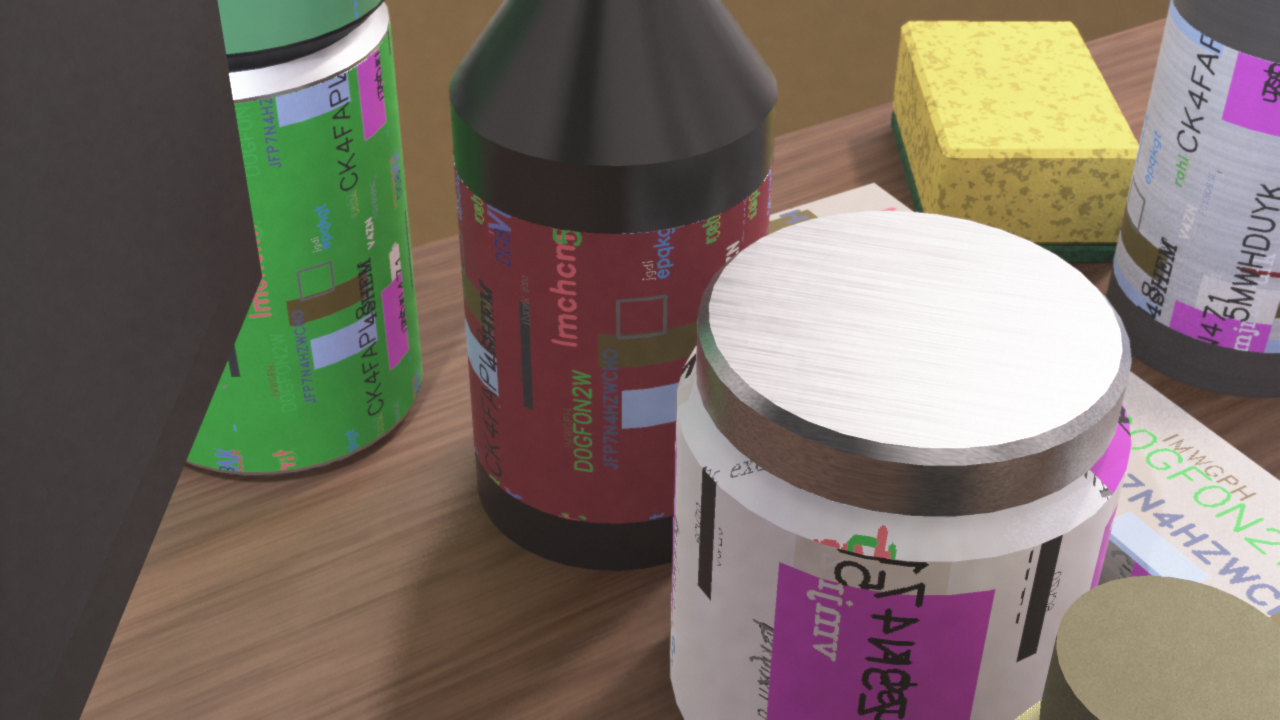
Question: I'd like to know how much farther pixel (735, 6) is than the sponge at (1013, 133) from where the camera is. Tell me briefly.
Answer: 2.393 m.

Question: Check whether the distance from the camera to the jar at (890, 472) exceeds 0.4 m. Return a boolean.
Answer: false

Question: Can you tell how much farther the camera is from pixel (586, 241) than from pixel (728, 401)? Tell me briefly.
Answer: By about 0.044 m.

Question: Estimate the distance from the camera to pixel (911, 33). Tell me briefly.
Answer: The depth is 0.515 m.

